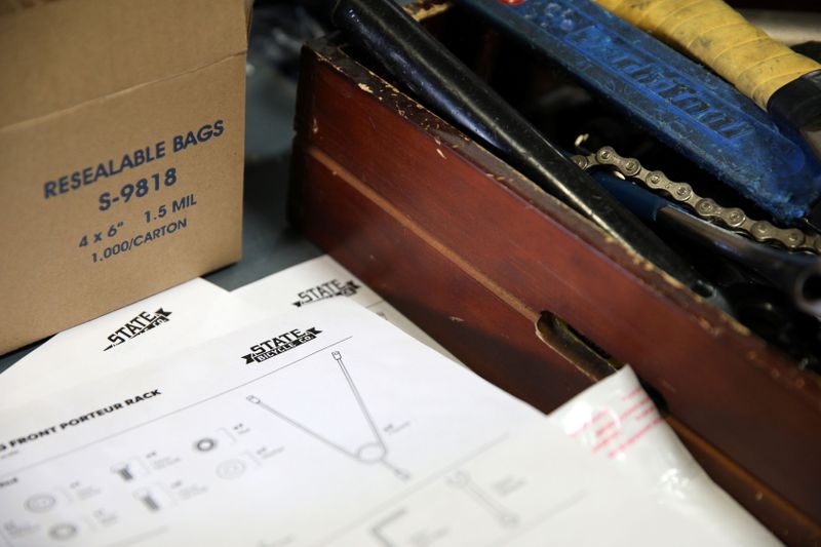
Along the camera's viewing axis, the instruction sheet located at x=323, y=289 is 70.8 cm out.
